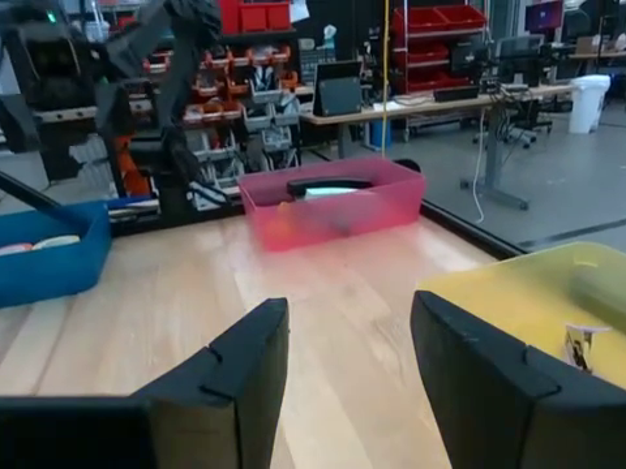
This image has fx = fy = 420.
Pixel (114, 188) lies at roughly 2.7 meters from the camera.
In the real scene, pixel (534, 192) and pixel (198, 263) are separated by 3.2 meters, point to point.
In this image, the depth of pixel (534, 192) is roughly 3.1 meters.
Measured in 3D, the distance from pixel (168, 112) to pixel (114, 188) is 2.2 meters.
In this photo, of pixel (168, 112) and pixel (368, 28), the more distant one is pixel (368, 28).
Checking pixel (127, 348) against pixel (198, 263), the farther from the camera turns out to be pixel (198, 263).
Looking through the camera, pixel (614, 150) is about 4.0 meters away.
